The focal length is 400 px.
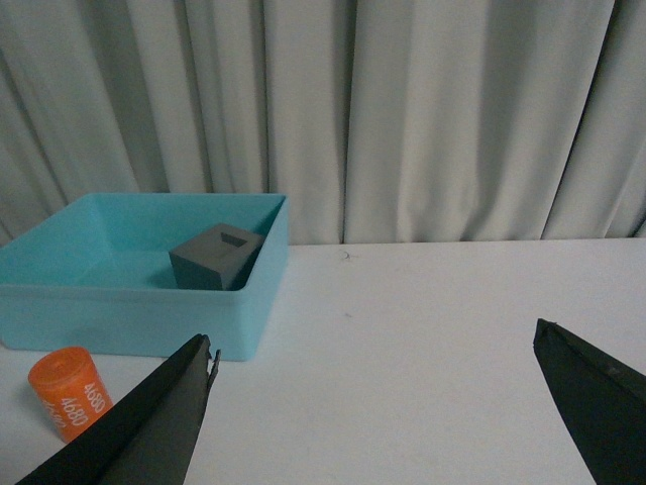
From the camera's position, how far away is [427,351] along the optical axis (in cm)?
44.9

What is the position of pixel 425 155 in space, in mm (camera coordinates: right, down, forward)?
(146, -132, 575)

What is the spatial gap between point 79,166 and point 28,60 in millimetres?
145

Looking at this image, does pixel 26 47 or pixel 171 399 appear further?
pixel 26 47

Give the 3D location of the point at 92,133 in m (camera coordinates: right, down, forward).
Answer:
(-0.327, -0.160, 0.563)

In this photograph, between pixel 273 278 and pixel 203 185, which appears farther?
pixel 203 185

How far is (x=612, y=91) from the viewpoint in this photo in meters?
0.507

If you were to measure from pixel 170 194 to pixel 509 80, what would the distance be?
1.626 ft

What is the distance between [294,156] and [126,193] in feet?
0.868

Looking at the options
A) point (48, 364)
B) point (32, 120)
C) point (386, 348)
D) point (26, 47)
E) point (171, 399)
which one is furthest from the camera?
point (32, 120)

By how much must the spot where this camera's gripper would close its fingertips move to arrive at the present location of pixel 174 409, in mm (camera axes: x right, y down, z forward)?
(-38, 10, -21)

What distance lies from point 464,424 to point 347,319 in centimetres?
18.0

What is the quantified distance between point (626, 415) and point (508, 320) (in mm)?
451

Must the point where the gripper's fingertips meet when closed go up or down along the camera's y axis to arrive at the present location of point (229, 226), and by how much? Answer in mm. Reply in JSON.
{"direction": "up", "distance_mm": 50}

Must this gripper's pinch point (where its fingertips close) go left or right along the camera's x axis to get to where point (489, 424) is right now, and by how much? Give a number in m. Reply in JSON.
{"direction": "right", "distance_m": 0.145}

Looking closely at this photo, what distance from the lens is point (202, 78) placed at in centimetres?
51.6

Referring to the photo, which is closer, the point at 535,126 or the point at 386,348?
the point at 386,348

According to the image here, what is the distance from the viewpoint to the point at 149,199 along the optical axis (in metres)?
0.605

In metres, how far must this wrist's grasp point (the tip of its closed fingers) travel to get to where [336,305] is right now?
0.426

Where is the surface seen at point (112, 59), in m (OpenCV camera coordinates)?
(-0.277, -0.247, 0.523)

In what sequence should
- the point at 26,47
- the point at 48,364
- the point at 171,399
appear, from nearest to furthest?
the point at 171,399 < the point at 48,364 < the point at 26,47

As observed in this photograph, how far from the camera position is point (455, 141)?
562 mm

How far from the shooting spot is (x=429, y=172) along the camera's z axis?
593 millimetres

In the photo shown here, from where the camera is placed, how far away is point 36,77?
20.08 inches

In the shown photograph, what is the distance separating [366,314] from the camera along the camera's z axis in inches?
19.91

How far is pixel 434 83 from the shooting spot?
515 millimetres

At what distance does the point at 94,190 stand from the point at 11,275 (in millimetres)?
182
